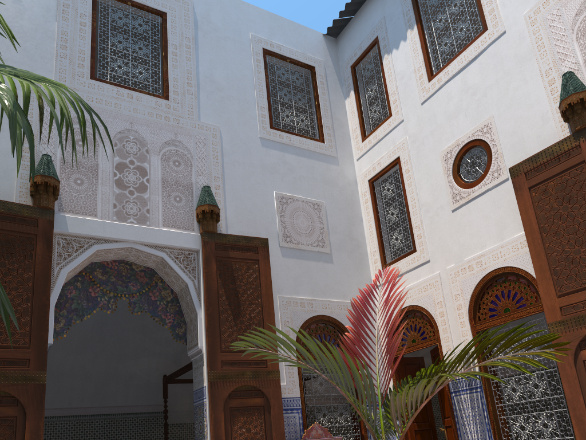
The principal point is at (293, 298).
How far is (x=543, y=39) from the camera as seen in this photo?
3.50 m

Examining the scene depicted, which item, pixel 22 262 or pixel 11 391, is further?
pixel 22 262

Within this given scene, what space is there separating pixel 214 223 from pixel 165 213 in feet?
1.30

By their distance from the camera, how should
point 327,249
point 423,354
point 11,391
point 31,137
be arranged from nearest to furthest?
point 31,137 → point 11,391 → point 327,249 → point 423,354

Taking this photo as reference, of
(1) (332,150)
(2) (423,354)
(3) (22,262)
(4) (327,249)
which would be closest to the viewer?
(3) (22,262)

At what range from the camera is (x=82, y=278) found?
3.80 metres

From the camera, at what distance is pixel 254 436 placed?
372cm

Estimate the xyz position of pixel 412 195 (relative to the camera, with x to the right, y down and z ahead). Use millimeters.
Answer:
(1078, -931, 4507)

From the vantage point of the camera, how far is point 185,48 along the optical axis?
15.1 ft

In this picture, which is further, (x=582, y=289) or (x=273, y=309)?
(x=273, y=309)

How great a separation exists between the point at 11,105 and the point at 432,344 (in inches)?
132

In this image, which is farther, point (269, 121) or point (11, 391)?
point (269, 121)

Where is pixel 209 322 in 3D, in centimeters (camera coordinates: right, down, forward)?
(-64, 17, 382)

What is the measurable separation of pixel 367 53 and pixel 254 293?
304 centimetres

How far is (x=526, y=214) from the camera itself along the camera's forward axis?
3394mm

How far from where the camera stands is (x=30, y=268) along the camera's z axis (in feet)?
10.8

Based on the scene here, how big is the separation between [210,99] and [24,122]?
8.51 ft

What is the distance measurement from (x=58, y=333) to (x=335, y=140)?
331 centimetres

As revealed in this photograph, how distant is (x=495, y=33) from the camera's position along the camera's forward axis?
385 cm

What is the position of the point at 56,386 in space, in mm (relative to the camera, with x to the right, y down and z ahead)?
(-2705, 997, 5743)

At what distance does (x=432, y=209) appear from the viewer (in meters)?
4.30

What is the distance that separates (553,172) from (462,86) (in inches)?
50.2

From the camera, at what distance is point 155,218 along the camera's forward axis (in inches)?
155
